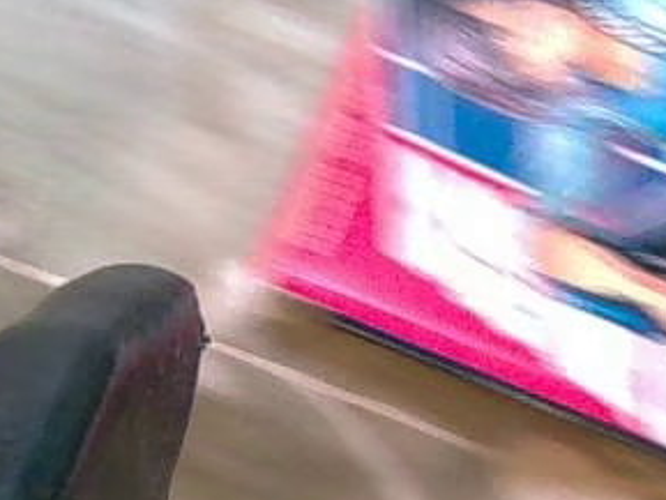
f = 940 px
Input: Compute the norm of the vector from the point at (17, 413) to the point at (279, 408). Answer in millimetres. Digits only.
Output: 199
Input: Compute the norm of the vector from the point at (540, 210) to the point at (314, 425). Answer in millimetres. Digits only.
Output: 87
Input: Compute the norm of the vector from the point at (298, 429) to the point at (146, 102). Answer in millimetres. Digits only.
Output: 100
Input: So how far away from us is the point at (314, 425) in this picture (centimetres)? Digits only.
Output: 25.8
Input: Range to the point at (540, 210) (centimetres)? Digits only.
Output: 24.2
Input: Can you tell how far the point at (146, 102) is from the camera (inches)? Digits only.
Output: 10.4
